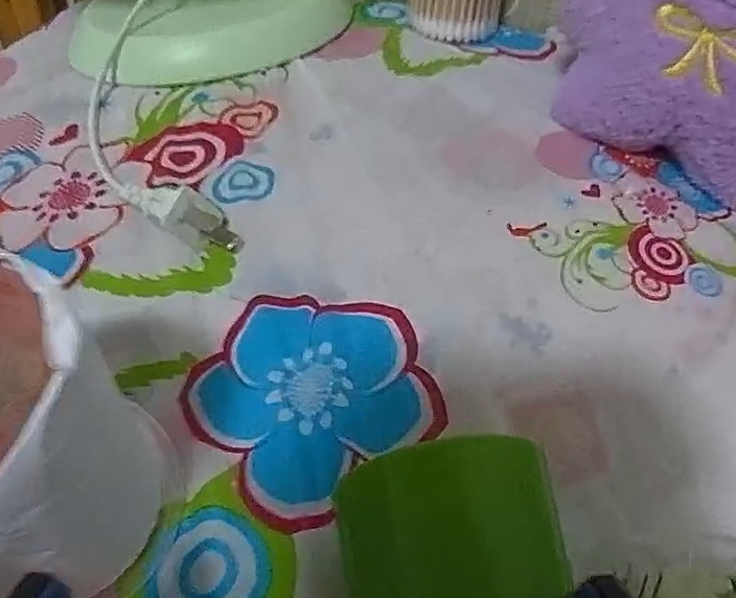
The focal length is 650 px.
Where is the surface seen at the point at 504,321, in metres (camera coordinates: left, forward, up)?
(-0.046, 0.214, -0.007)

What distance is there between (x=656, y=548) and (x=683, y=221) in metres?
0.15

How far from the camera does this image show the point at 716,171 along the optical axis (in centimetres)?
25.7

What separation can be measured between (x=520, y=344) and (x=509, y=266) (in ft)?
0.12

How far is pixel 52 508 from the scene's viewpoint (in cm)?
11.4

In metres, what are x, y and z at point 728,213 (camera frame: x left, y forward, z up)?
(-0.169, 0.268, 0.046)

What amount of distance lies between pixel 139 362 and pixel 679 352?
0.18 metres

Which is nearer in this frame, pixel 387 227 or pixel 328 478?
pixel 328 478

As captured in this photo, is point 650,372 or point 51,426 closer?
point 51,426

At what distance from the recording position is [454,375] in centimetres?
19.9

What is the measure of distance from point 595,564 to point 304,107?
23.4cm

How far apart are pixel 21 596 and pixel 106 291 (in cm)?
14.5

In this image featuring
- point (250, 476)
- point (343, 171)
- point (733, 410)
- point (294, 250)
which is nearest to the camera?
point (250, 476)

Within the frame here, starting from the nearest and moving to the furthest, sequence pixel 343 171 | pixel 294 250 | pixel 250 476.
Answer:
pixel 250 476, pixel 294 250, pixel 343 171

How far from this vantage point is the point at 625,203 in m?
0.26

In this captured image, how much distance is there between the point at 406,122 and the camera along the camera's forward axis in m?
0.29

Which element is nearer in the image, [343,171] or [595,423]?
[595,423]

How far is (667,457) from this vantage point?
18.2 centimetres

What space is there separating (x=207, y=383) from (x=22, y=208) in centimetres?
13.5

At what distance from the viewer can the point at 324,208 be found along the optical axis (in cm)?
24.9

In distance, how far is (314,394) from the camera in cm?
19.3

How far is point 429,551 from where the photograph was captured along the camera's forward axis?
0.381ft

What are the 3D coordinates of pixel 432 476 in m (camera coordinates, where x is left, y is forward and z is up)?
(-0.013, 0.124, -0.035)
